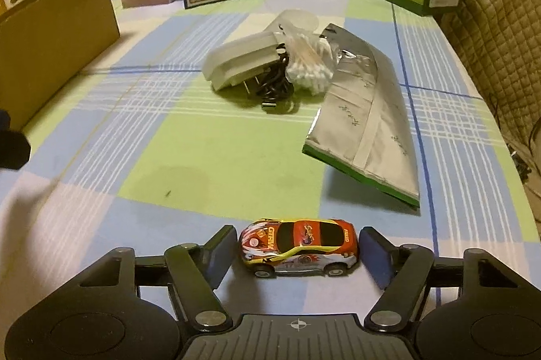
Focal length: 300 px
Find the silver foil pouch and give the pixel.
(367, 132)

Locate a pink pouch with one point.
Not in the image.

Find a toy car. Give the pixel, then the depth in cm.
(299, 254), 12.9 cm

Camera-to-table @ (139, 132) range?
24.0 cm.

